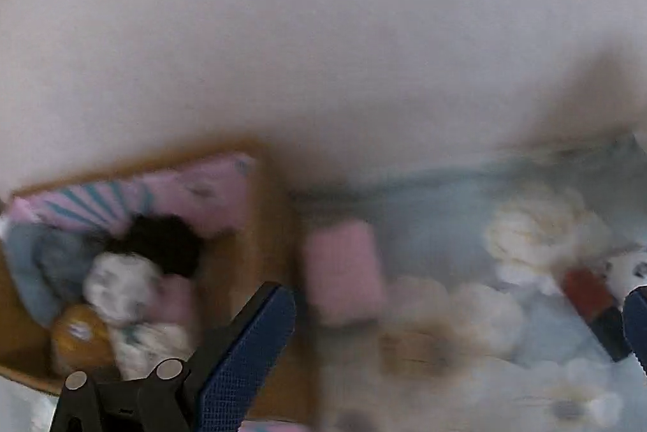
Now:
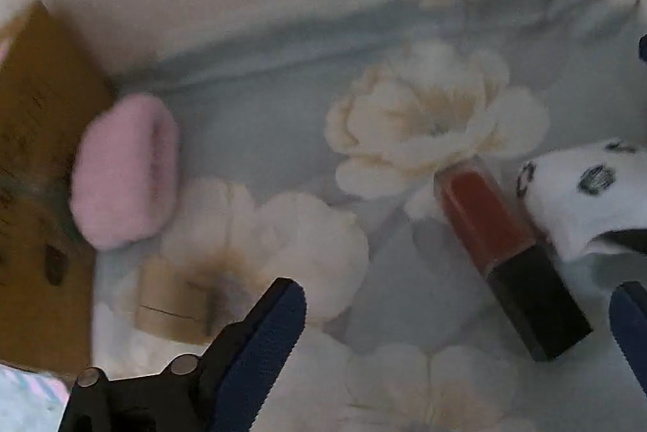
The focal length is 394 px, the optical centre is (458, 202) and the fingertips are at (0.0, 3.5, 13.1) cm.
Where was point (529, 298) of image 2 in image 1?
[616, 330]
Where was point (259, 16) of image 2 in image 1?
[422, 167]
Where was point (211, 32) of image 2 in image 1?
[384, 175]
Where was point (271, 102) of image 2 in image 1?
[439, 225]
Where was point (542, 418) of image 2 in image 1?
[622, 392]
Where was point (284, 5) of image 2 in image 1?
[444, 159]
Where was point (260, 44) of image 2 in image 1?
[422, 184]
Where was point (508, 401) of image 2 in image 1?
[604, 384]
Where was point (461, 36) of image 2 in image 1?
[555, 179]
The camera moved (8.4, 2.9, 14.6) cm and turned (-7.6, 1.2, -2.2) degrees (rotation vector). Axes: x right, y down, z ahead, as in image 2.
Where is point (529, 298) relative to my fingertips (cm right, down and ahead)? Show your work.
Same point in image 1: (616, 330)
Lens distortion: too large to triangulate
Depth ≈ 14.4 cm
Right of the camera = (x - centre x) · depth / focal length = (529 - 458) · 14.4 / 394 = 2.6 cm
Down from the camera = (y - centre y) · depth / focal length = (298 - 202) · 14.4 / 394 = 3.5 cm
Offset = (right, down, depth) - fingertips = (2.6, 3.5, 14.4) - (0.0, 3.5, 13.1) = (2.6, 0.0, 1.3) cm
If I closed now, would that point be between the fingertips? maybe
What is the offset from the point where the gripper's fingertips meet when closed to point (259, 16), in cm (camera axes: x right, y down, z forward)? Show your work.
Same point in image 1: (422, 167)
Lens distortion: too large to triangulate
Depth ≈ 18.9 cm
Right of the camera ≈ -11.6 cm
Down from the camera ≈ -10.8 cm
Offset = (right, down, depth) - fingertips = (-11.6, -10.8, 18.9) - (0.0, 3.5, 13.1) = (-11.6, -14.3, 5.8) cm
If I closed now, would that point be between the fingertips? no
